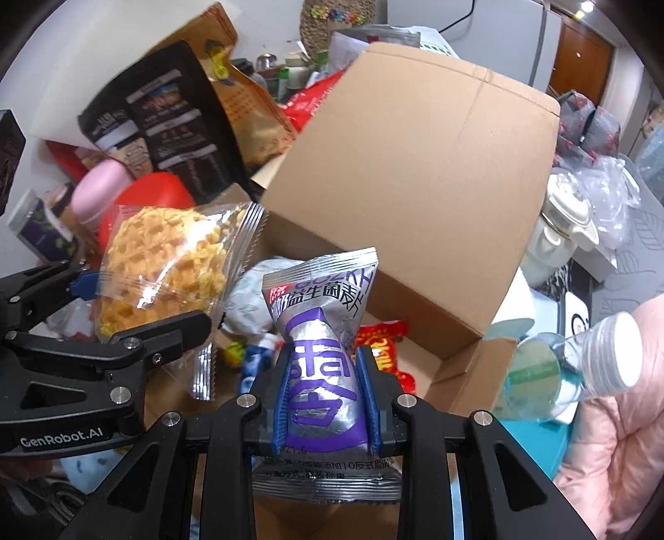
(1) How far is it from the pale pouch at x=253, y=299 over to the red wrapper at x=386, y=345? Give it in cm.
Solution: 12.4
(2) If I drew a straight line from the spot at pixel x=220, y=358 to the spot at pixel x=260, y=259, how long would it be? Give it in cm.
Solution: 12.0
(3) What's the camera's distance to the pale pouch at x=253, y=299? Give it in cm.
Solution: 22.1
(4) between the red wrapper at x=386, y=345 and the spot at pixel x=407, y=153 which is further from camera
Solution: red wrapper at x=386, y=345
